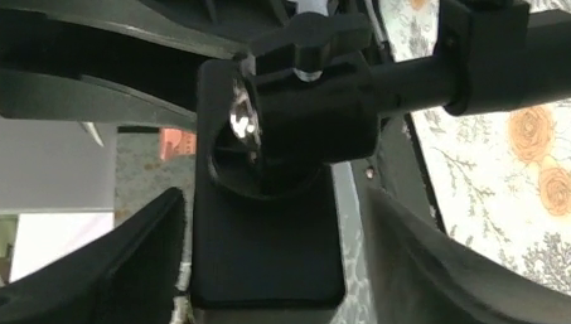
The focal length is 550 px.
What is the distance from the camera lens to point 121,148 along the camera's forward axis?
2.456 meters

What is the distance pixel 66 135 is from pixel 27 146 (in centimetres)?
16.7

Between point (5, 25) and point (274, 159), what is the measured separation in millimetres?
136

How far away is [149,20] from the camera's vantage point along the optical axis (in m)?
0.172

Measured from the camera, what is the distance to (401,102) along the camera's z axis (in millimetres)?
123

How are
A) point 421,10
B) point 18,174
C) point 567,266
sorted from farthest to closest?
1. point 18,174
2. point 421,10
3. point 567,266

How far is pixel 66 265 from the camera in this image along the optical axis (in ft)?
0.294

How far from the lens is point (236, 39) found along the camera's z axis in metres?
0.162

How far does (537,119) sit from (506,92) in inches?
8.48

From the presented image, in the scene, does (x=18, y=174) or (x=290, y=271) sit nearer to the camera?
(x=290, y=271)

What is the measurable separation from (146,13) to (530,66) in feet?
0.375

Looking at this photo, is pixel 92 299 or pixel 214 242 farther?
pixel 214 242

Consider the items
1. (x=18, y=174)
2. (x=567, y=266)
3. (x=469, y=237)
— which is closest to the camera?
(x=567, y=266)

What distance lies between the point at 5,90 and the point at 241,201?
0.126 metres

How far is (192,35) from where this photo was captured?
167mm

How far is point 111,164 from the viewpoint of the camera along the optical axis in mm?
2396

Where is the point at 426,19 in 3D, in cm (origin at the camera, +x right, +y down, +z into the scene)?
(11.4, -11.5, 43.4)

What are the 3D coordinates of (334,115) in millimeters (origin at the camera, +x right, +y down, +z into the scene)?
(11, -10, 120)

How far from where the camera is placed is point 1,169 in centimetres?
227.4

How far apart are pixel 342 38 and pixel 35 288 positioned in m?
0.080

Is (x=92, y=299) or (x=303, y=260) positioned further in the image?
(x=303, y=260)

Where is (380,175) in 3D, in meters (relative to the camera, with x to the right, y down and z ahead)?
(0.089, 0.012, 0.518)

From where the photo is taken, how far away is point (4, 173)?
7.446 feet
